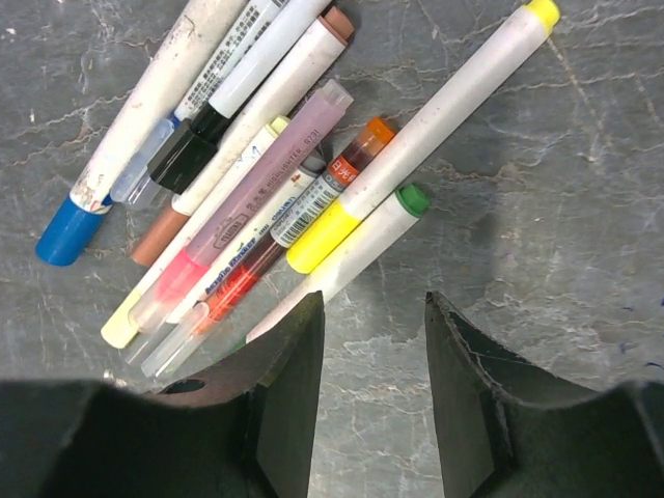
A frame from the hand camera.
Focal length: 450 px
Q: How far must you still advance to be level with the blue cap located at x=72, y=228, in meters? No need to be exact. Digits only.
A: 0.04
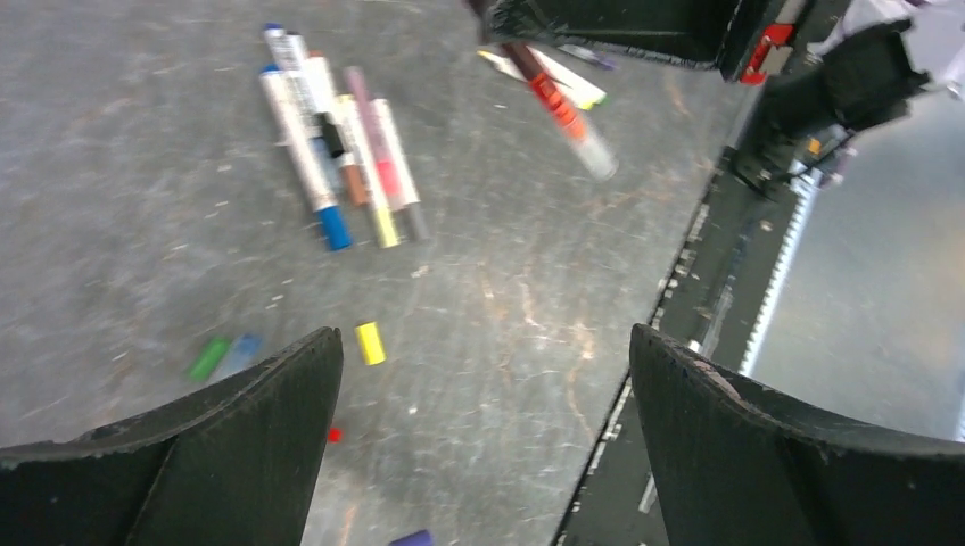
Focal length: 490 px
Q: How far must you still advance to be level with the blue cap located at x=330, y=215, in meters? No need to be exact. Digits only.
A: 0.18
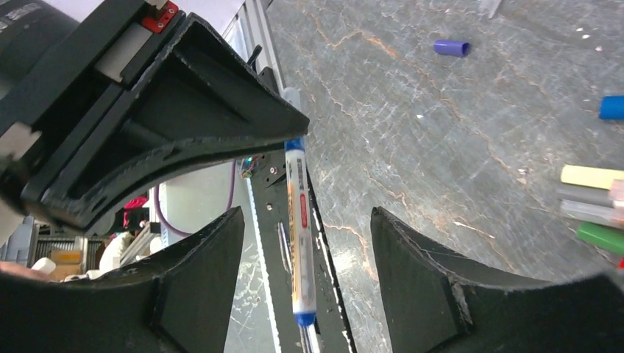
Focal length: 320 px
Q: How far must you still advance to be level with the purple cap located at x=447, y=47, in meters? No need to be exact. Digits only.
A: 0.20
